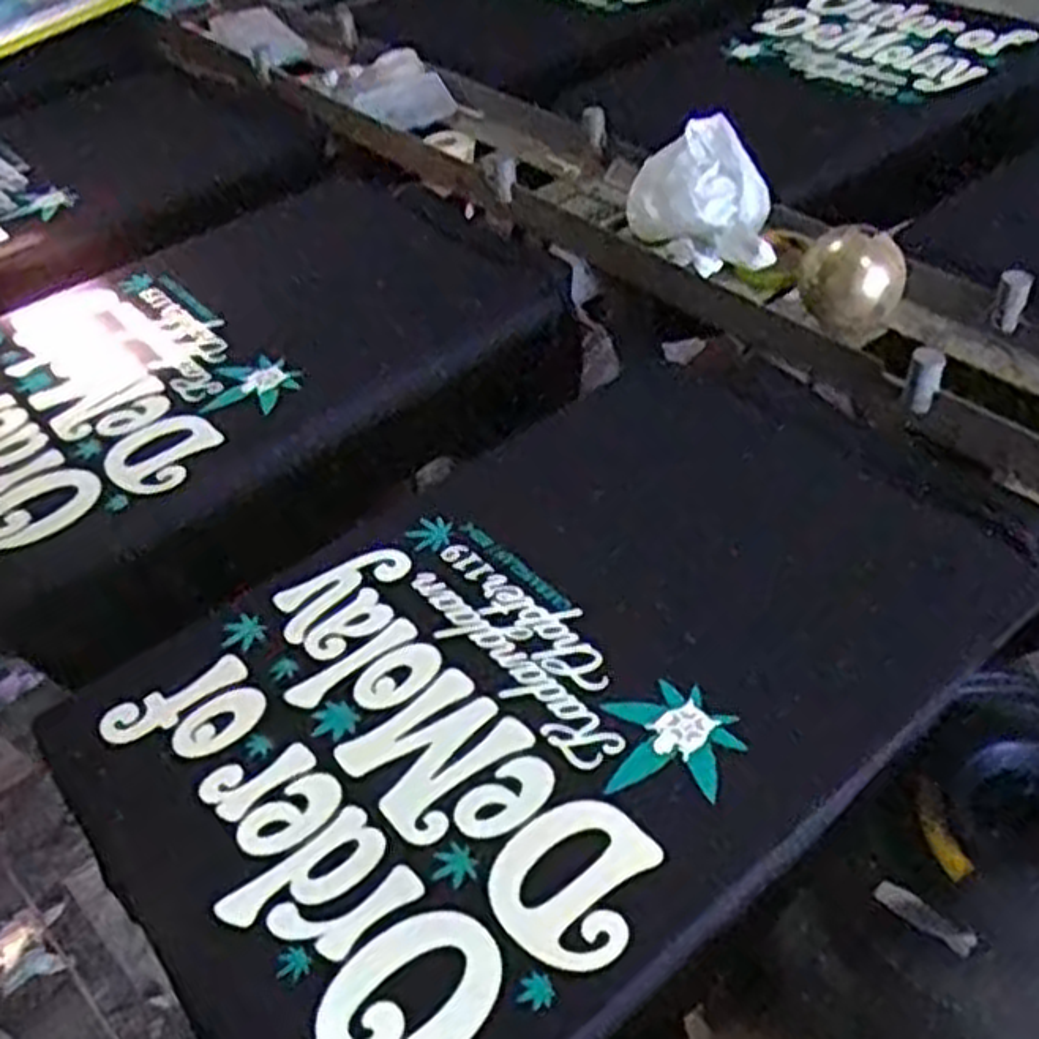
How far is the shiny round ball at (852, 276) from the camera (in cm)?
101.1
